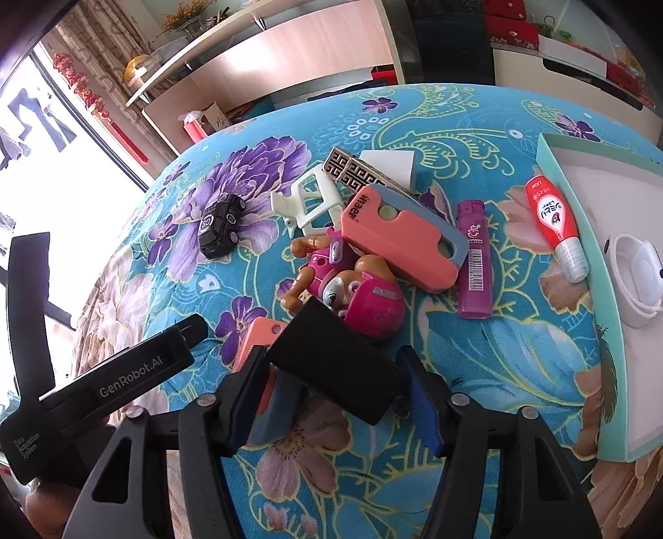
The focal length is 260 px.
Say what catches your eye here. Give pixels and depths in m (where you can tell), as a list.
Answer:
- pink toy puppy (352, 286): 0.119 m
- white corded gadget (638, 282)
- patterned metal lighter (356, 170): 0.150 m
- white hair clip (311, 201)
- mint-rimmed tray (622, 373)
- purple lighter (475, 257): 0.125 m

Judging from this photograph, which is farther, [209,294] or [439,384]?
[209,294]

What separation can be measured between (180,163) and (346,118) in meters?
0.342

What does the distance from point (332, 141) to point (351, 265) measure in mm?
171

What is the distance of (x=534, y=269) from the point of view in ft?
0.381

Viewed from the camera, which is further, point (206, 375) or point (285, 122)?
point (285, 122)

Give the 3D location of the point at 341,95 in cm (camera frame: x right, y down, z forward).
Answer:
(1.6, -26.9, 28.8)

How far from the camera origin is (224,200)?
22.2cm

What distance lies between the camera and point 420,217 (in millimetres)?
129

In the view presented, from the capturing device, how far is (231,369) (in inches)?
5.87

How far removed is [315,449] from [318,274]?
0.095m

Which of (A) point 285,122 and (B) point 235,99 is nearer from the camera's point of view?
(A) point 285,122

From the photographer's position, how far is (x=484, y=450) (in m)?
0.050

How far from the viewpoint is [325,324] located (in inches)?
3.94

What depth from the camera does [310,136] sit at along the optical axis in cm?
25.4

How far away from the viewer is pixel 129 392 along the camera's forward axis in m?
0.077

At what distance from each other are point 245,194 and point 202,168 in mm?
159

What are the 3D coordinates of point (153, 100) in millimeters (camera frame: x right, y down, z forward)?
(-956, -996, 842)
